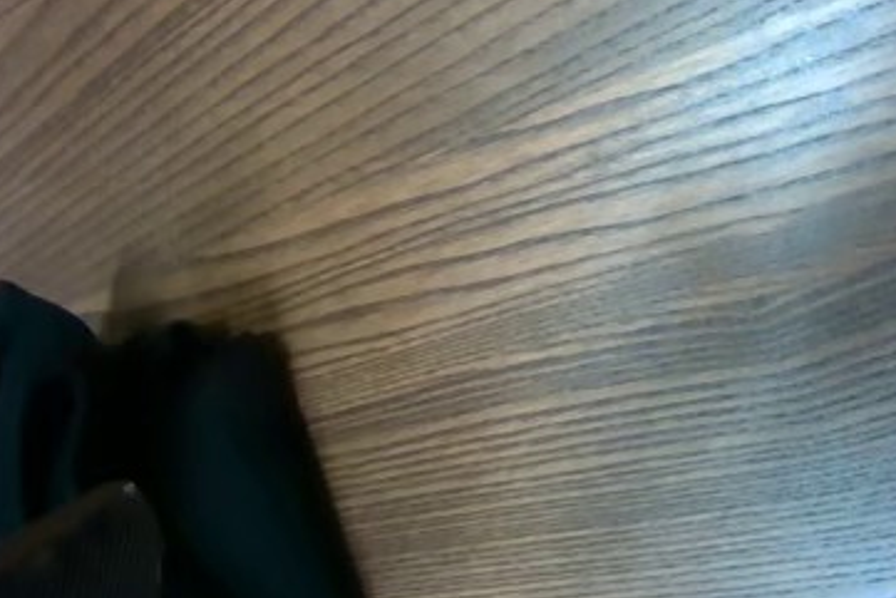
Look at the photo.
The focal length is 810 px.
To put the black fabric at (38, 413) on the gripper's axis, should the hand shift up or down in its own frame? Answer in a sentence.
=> It's down in the gripper's frame.
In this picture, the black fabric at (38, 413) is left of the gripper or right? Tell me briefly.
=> The black fabric? left.
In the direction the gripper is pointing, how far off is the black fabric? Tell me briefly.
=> Roughly 13.3 cm.
